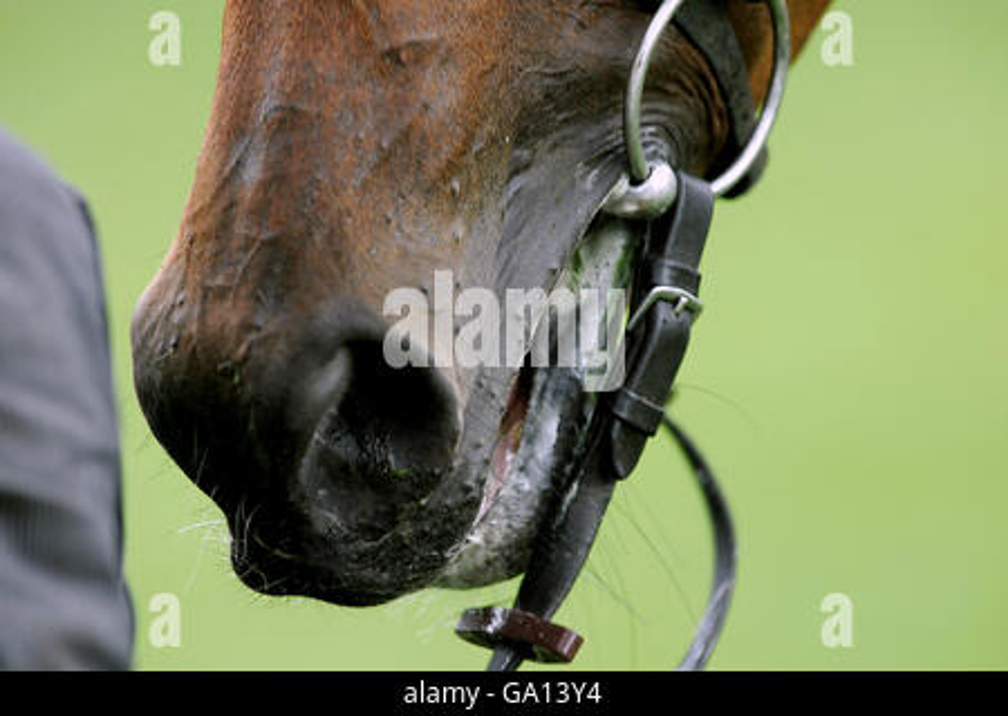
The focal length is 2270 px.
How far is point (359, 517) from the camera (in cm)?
76.2
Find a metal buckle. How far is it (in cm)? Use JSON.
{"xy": [666, 296], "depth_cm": 87.1}
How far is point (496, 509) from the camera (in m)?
0.855
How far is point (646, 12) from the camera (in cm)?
86.1
